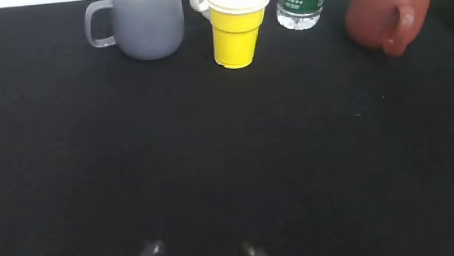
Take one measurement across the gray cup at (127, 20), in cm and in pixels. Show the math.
True size ≈ 11.3 cm
Edges: (85, 20), (183, 20)
Size in pixels = 183 − 85 = 98 px
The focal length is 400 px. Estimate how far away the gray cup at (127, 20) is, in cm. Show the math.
Distance = focal length × true size / size in pixels = 400 × 11.3 / 98 = 46.1 cm
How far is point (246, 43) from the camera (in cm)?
45.9
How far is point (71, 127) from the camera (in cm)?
41.5
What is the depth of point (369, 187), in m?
0.353
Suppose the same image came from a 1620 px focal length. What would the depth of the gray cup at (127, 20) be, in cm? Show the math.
Distance = focal length × true size / size in pixels = 1620 × 11.3 / 98 = 186.8 cm
